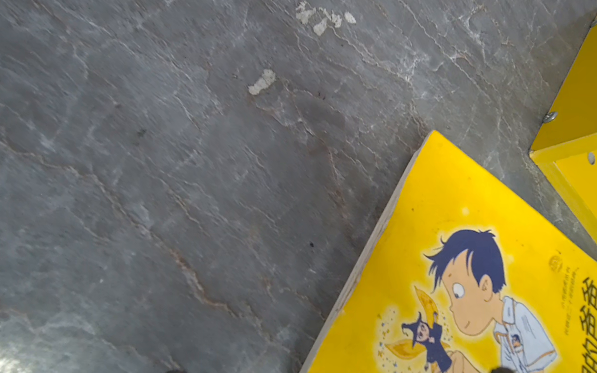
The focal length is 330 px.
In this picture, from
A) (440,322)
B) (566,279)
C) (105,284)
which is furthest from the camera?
(566,279)

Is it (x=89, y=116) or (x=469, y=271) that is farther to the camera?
(x=469, y=271)

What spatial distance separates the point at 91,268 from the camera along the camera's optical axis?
138 millimetres

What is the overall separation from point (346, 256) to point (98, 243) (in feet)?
0.362

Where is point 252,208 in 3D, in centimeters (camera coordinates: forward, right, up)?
(16.2, -2.1, -1.0)

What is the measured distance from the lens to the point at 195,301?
14.7cm

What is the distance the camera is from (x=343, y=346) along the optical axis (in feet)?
0.484

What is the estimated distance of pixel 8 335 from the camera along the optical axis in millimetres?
127

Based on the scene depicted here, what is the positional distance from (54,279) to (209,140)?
78 millimetres

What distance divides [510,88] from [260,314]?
230 millimetres

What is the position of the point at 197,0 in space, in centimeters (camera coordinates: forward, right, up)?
(17.1, -4.8, 8.4)

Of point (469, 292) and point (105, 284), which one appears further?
point (469, 292)

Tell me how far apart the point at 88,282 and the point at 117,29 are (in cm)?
10.0

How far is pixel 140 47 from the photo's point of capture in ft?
0.520

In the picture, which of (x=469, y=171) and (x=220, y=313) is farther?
(x=469, y=171)

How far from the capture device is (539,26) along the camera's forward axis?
26.1 centimetres

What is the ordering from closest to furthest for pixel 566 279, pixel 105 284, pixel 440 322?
pixel 105 284, pixel 440 322, pixel 566 279

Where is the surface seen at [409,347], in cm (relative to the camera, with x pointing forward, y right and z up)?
(15.4, 5.4, -7.3)

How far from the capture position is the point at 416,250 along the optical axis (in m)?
0.165

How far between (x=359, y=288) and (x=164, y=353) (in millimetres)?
86

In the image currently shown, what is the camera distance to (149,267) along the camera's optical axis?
0.144 m

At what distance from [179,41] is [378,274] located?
13.9 centimetres

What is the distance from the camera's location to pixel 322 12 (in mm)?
193
